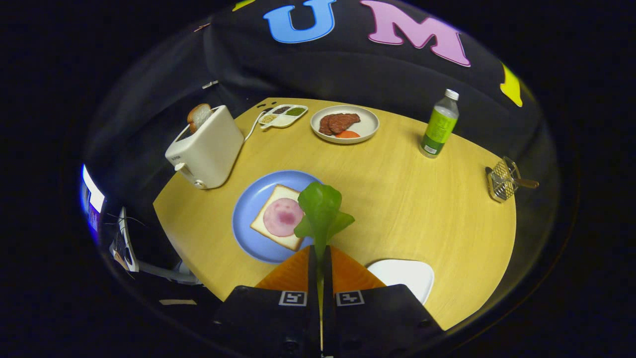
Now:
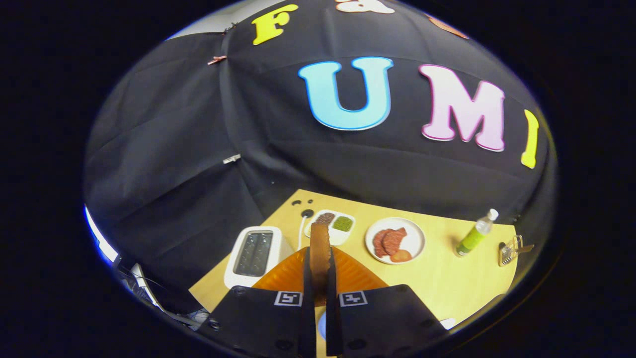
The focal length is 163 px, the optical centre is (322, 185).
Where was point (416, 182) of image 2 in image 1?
[371, 79]
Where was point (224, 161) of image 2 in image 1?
[203, 87]
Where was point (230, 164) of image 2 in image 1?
[208, 88]
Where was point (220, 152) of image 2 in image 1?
[200, 80]
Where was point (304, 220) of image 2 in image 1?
[261, 113]
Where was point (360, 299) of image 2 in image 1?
on the gripper
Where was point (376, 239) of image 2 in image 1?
[323, 120]
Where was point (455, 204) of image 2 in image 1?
[422, 107]
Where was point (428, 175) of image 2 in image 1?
[383, 72]
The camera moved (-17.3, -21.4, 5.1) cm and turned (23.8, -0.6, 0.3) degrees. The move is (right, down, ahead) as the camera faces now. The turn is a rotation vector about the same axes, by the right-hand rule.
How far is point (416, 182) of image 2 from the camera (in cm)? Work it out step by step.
Same point in image 1: (371, 79)
Lens distortion: too large to triangulate
Depth by eye: about 55.4 cm
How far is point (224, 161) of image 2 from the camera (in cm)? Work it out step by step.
Same point in image 1: (203, 87)
Lens distortion: too large to triangulate
Depth by eye: about 80.6 cm
